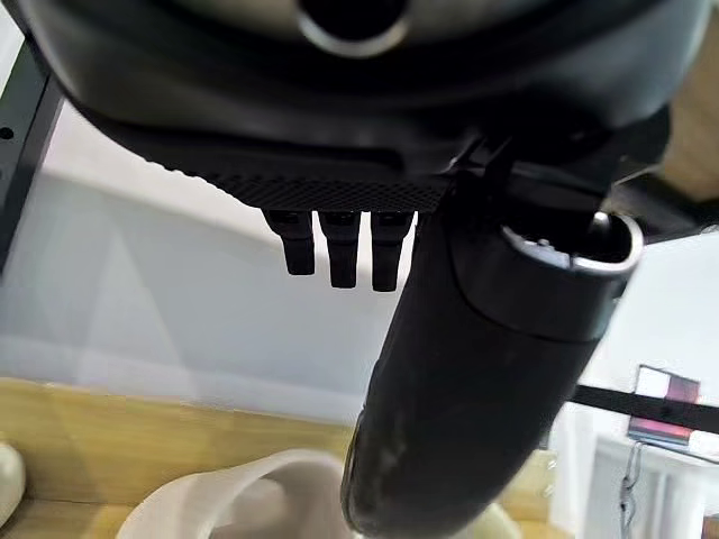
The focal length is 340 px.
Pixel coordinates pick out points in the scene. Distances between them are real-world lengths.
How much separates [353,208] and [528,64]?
0.161 ft

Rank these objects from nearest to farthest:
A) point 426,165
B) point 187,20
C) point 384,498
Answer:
1. point 187,20
2. point 426,165
3. point 384,498

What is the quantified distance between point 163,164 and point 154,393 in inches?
11.52

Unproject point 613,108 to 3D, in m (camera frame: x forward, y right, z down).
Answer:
(0.049, 0.034, -0.024)

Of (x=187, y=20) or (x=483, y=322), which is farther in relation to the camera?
(x=483, y=322)

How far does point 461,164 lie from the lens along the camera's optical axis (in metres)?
0.060

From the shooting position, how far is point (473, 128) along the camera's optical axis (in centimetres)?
5.3

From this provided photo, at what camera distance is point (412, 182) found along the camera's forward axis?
0.224 ft

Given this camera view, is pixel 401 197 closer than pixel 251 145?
No

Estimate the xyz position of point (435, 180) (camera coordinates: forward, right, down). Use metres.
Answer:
(0.066, 0.011, -0.019)

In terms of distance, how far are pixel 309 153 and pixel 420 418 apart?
0.061 metres

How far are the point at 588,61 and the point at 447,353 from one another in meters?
0.052

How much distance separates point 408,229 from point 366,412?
76 mm

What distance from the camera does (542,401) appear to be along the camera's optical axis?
71 mm

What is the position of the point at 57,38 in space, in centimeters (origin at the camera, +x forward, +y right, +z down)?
(4.1, -3.8, -2.9)

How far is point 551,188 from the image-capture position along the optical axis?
5.6cm

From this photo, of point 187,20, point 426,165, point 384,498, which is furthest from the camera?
point 384,498

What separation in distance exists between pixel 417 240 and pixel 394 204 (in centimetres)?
1.0

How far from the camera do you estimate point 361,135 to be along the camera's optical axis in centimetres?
5.4

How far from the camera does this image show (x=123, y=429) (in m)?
0.247

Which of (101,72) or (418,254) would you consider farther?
(418,254)

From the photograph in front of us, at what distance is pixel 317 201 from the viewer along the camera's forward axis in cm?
8.4

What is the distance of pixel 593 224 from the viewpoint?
5.9 cm
